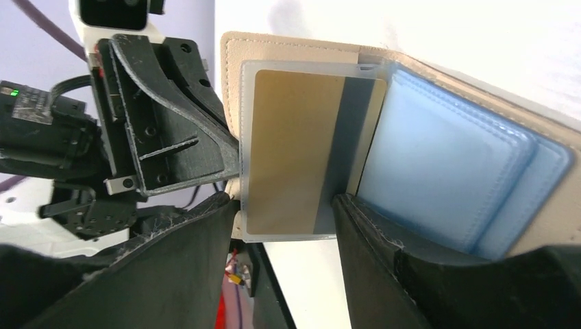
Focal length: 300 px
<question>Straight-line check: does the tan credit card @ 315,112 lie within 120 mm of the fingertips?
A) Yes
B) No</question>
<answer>A)</answer>
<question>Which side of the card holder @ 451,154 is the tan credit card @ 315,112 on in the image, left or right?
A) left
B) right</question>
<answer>A)</answer>
